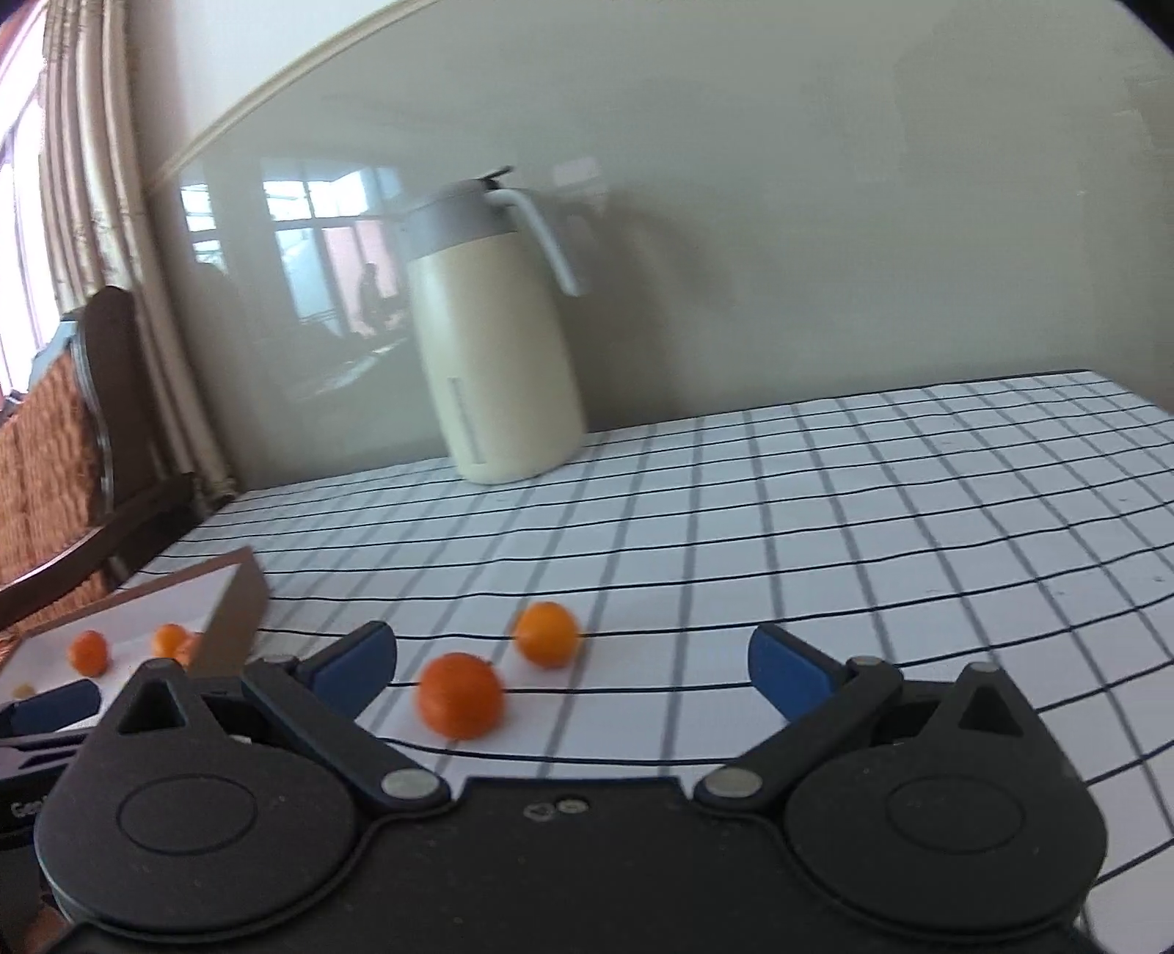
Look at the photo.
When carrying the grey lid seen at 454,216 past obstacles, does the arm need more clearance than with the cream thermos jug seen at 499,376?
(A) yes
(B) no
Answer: B
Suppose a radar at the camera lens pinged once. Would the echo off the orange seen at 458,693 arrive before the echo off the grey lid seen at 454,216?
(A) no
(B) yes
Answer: B
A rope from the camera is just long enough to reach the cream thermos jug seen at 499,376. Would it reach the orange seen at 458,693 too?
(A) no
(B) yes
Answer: B
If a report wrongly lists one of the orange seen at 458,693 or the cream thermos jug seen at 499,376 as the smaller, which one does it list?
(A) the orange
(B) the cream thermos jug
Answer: B
